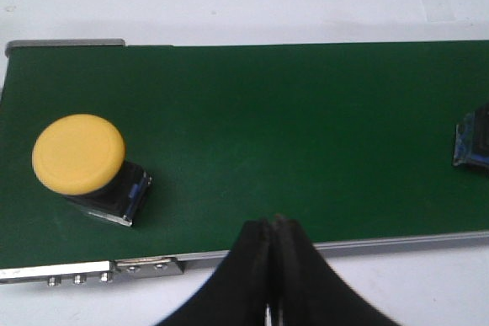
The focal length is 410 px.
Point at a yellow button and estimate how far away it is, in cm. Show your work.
Pixel: (79, 151)
Opposite edges: (63, 117), (92, 191)
Apparent size = sqrt((92 - 63)**2 + (191 - 117)**2) = 79 px
Physical size ~ 3.9 cm
Depth = focal length * physical size / apparent size = 410 * 3.9 / 79 = 20.2 cm
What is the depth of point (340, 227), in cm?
25.8
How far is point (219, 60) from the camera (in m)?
0.295
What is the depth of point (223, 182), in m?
0.262
